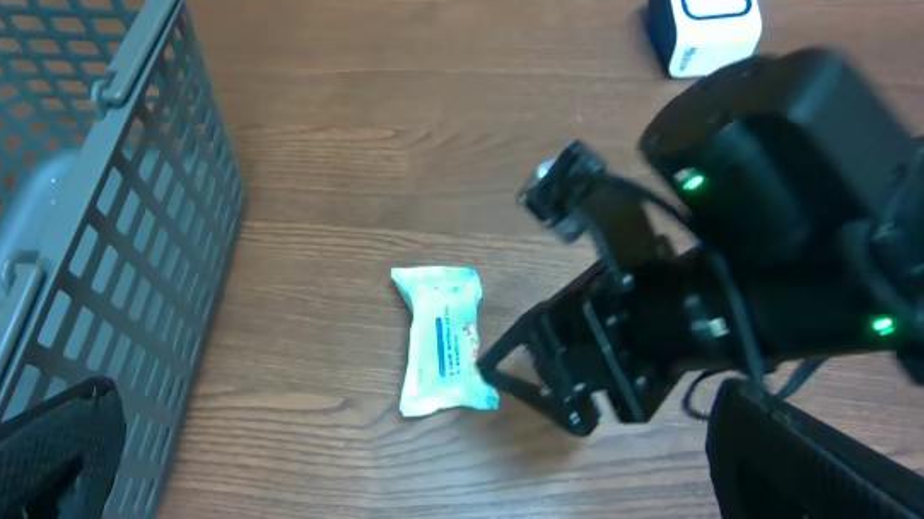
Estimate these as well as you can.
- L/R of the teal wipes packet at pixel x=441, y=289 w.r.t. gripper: right
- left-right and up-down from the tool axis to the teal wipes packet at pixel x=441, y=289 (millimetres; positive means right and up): [30, -196]
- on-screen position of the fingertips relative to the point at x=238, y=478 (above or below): above
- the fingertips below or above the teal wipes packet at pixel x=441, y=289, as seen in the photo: below
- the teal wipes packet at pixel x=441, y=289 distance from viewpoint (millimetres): 476
